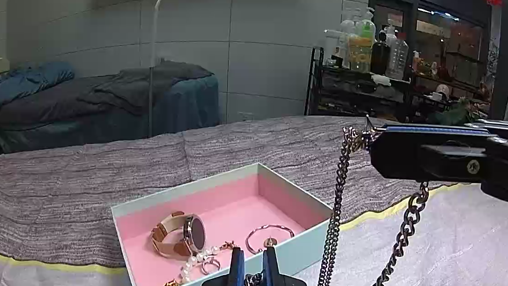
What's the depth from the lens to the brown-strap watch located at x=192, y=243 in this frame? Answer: 0.275 metres.
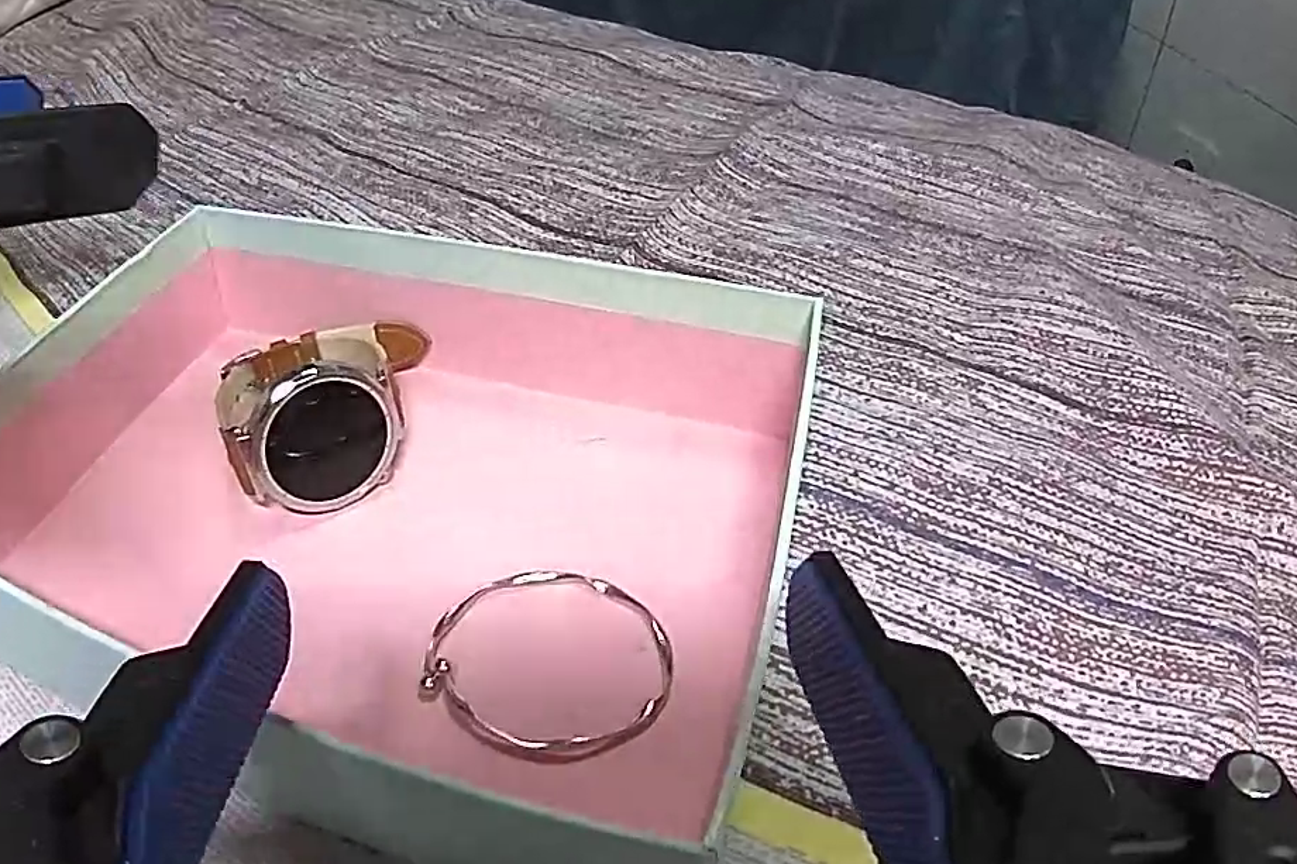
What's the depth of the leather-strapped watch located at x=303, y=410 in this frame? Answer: 0.213 metres.
